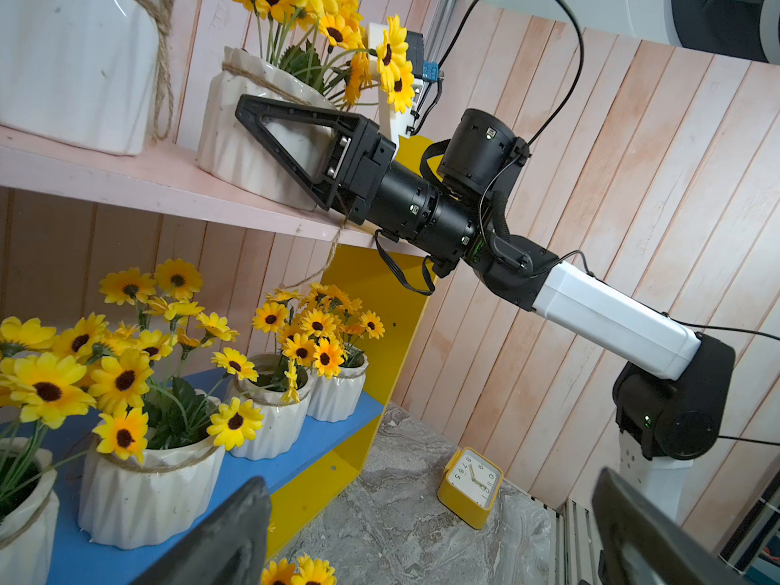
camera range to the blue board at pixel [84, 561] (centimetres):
22.9
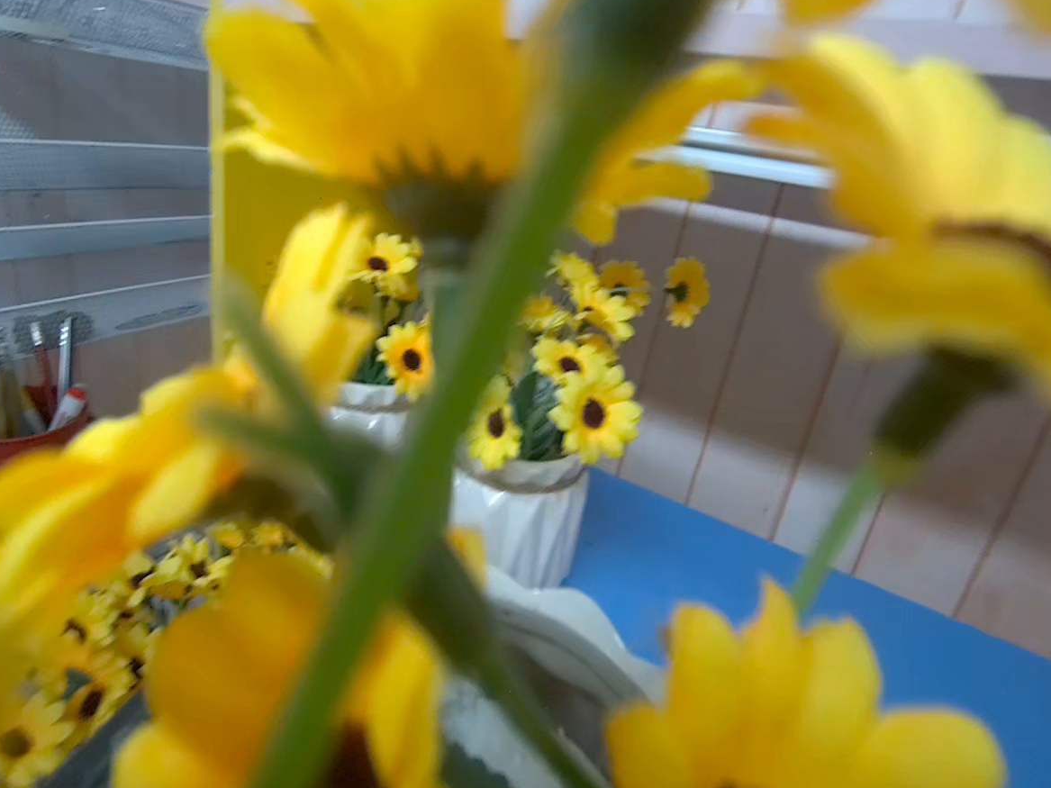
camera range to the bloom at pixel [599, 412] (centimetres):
25.2
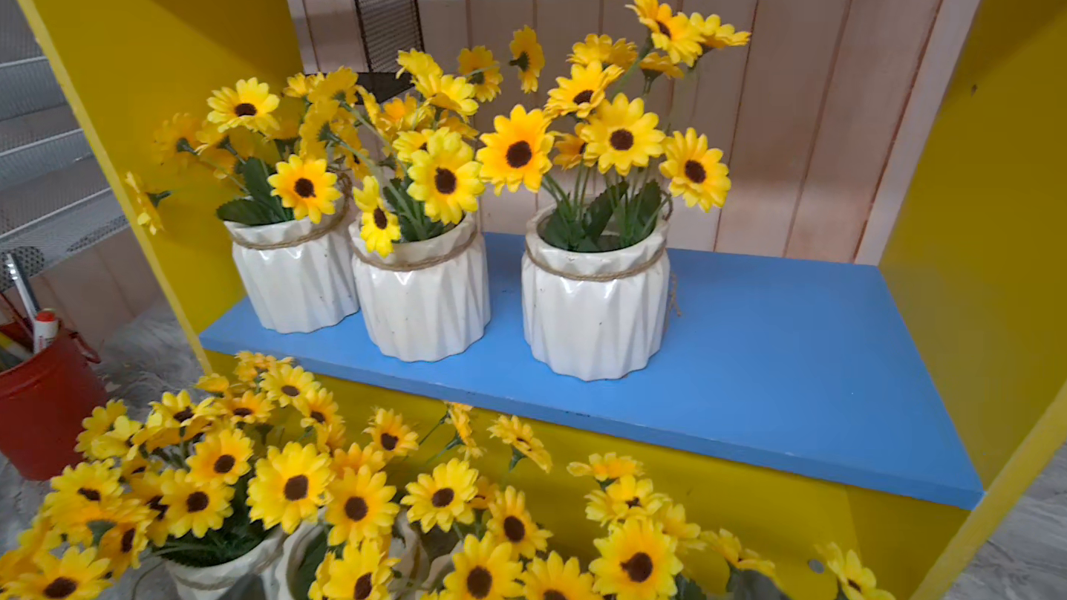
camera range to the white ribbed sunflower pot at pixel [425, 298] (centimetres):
31.6
